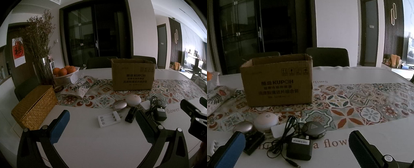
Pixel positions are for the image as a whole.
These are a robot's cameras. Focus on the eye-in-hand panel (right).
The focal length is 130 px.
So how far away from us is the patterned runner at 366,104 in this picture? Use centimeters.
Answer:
42.5 centimeters
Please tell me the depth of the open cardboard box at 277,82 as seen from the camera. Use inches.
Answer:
14.8 inches
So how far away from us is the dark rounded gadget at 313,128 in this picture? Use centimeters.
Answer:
28.5 centimeters
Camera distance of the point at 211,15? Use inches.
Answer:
47.4 inches
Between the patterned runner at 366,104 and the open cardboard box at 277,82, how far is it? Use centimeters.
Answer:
31.9 centimeters
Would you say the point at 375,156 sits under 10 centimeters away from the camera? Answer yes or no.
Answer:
yes
